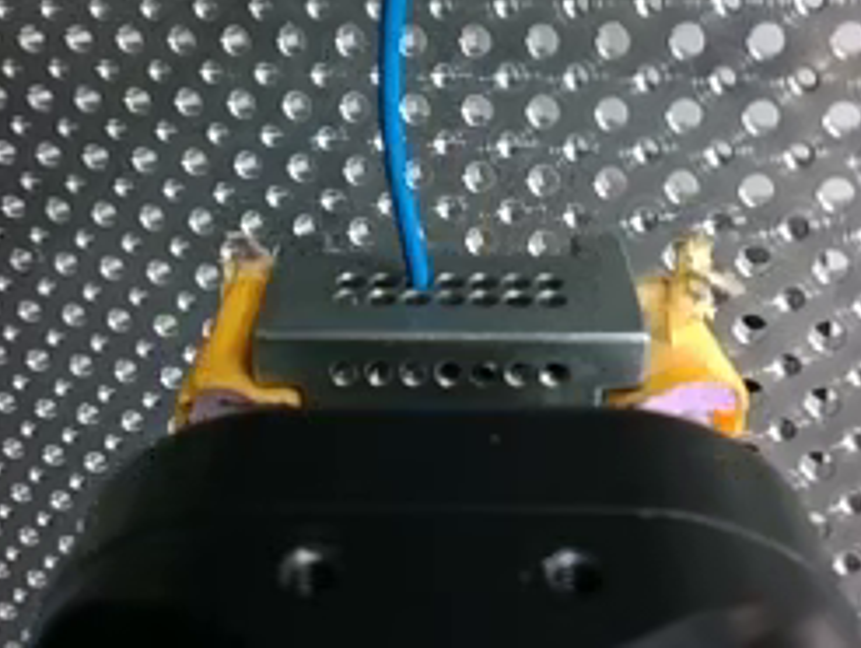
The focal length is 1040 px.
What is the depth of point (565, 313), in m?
0.114
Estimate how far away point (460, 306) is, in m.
0.116
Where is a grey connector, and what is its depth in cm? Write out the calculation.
Position in the image: (407, 352)
Opposite edges: (257, 320), (642, 320)
Span in pixels = 642 − 257 = 385 px
Real span ≈ 4.2 cm
Depth = focal length × real span ÷ span in pixels = 1040 × 4.2 ÷ 385 = 11.3 cm
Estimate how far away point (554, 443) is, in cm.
8.1
